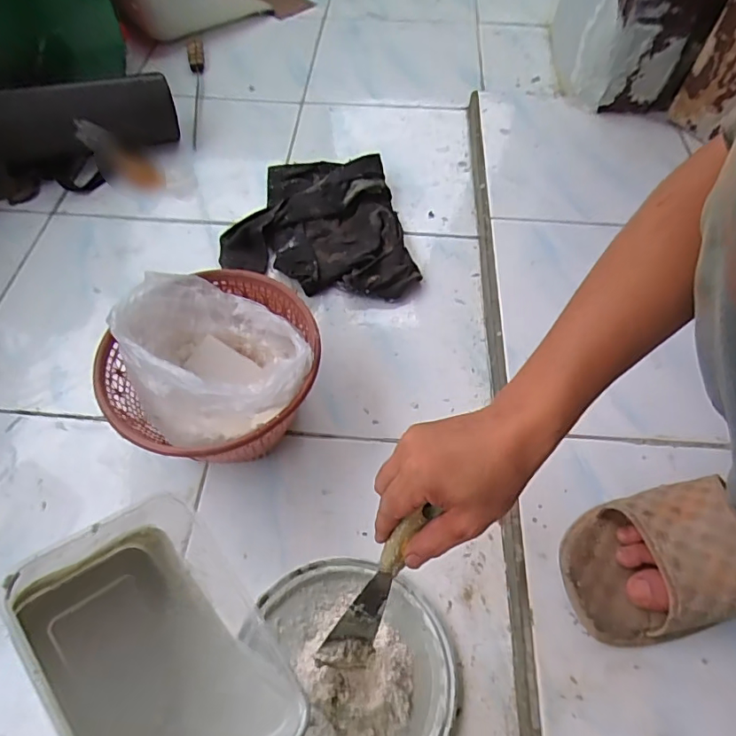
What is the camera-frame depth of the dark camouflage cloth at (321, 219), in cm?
66.8
